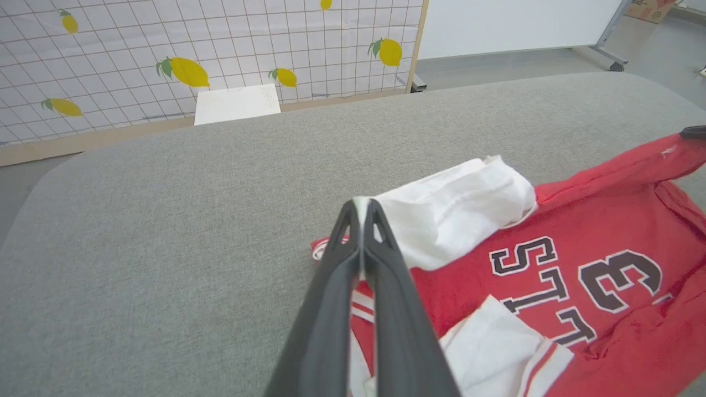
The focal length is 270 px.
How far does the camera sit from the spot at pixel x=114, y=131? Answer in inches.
30.5 in.
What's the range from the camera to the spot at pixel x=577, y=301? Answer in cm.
21.7 cm.
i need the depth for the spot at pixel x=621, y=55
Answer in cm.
139.2 cm.
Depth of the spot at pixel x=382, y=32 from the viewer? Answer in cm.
78.8 cm.
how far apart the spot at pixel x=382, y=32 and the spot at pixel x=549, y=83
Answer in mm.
509 mm.
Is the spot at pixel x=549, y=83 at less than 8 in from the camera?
No.
